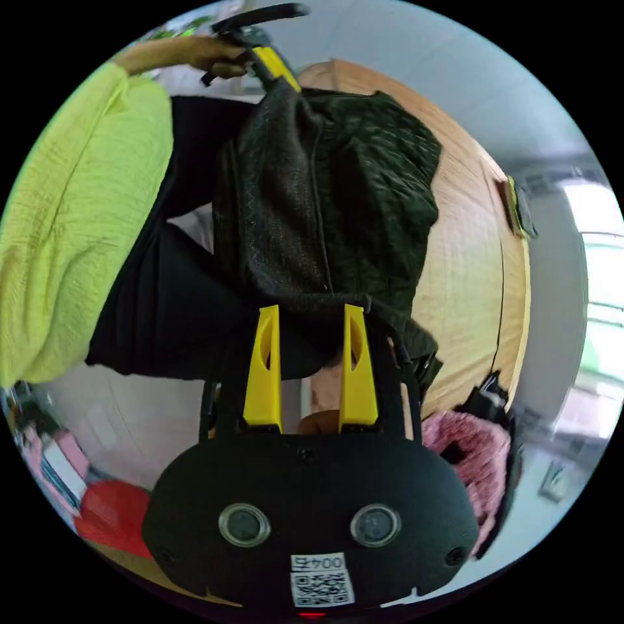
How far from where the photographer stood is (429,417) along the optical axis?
347 mm

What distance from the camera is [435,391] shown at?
13.38 inches
